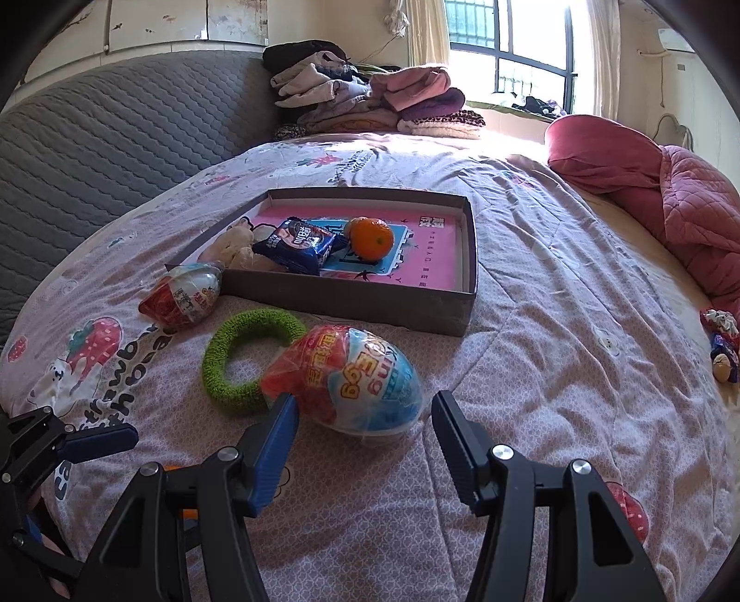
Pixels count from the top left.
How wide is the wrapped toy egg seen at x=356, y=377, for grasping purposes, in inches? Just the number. 1.8
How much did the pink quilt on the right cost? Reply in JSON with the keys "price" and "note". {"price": null, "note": "The photo doesn't show what the quilt cost, so I can't tell."}
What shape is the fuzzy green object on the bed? It is shaped like a ring, with a hole in the middle.
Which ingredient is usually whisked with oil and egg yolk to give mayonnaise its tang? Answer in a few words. Vinegar or lemon juice
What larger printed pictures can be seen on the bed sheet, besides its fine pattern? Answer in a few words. Strawberries
